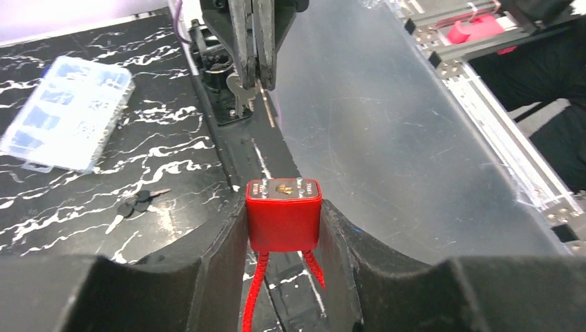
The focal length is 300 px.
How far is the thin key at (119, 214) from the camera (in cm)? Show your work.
Real size ~ 4.7 cm
Edge pixels: (108, 226), (131, 204)
Size in the image = sqrt((131 - 108)**2 + (226 - 204)**2) = 32 px
Depth = focal length * real size / size in the image = 300 * 4.7 / 32 = 44.1 cm
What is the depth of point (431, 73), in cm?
65.6
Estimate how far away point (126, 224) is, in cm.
47.0
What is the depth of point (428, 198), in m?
0.532
